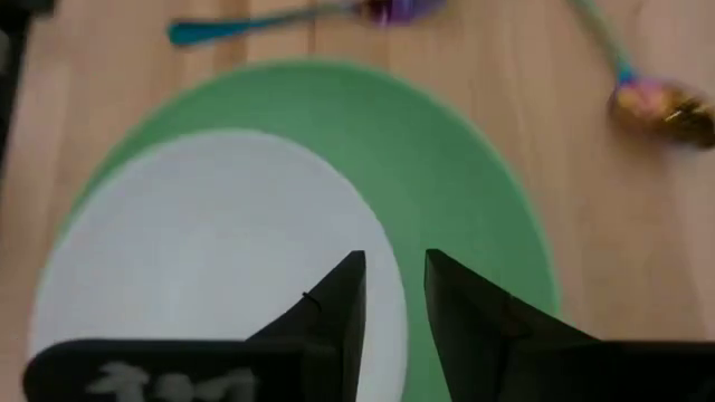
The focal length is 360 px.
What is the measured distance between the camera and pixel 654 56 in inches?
7.47

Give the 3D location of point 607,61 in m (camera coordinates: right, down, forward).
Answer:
(0.134, -0.076, 0.194)

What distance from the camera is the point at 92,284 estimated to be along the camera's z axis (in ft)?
0.52

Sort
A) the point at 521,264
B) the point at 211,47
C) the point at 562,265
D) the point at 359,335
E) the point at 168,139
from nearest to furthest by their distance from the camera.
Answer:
the point at 359,335, the point at 521,264, the point at 562,265, the point at 168,139, the point at 211,47

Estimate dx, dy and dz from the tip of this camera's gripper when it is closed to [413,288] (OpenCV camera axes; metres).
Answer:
(0.017, 0.024, 0.070)

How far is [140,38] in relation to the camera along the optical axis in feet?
0.84

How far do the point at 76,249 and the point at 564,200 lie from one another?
0.23 meters

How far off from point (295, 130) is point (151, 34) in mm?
146

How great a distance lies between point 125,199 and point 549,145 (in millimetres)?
209

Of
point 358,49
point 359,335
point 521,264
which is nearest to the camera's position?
point 359,335

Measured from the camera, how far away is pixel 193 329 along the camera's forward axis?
169mm

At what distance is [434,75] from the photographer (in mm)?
210

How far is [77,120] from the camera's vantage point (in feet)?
0.82

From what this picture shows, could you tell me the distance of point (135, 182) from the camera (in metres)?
0.16

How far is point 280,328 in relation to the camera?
6.1cm

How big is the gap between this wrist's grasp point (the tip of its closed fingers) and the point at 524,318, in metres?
0.05

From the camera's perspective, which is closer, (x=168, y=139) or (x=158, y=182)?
(x=158, y=182)

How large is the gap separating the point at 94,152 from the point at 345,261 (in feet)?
0.77

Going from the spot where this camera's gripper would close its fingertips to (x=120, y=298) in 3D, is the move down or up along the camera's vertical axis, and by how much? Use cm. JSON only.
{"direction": "down", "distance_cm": 2.5}

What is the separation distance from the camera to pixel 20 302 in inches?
9.08

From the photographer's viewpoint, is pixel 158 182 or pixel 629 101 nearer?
pixel 158 182

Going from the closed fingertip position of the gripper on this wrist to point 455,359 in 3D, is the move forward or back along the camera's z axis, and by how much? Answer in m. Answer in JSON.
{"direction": "back", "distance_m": 0.029}

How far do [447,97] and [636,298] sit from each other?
0.452 ft

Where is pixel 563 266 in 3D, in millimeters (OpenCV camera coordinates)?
(101, 31, 178)

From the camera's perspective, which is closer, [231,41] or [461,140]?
[461,140]

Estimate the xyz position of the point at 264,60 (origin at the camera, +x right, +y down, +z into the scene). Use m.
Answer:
(-0.061, -0.092, 0.233)

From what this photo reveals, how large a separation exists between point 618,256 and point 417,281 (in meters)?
0.10
